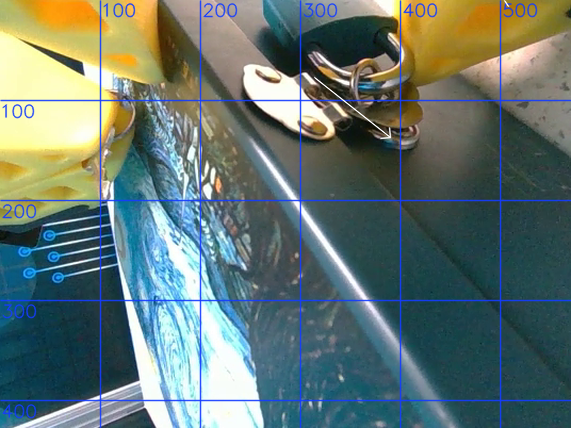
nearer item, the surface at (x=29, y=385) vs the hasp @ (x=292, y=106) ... hasp @ (x=292, y=106)
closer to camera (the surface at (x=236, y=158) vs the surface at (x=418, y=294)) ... surface at (x=418, y=294)
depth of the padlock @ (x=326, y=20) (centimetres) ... 8.4
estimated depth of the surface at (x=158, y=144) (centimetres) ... 10.5
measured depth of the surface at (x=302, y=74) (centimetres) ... 8.0
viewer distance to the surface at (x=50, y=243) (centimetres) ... 69.2
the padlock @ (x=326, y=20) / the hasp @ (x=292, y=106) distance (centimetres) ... 2.9
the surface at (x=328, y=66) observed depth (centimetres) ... 8.0
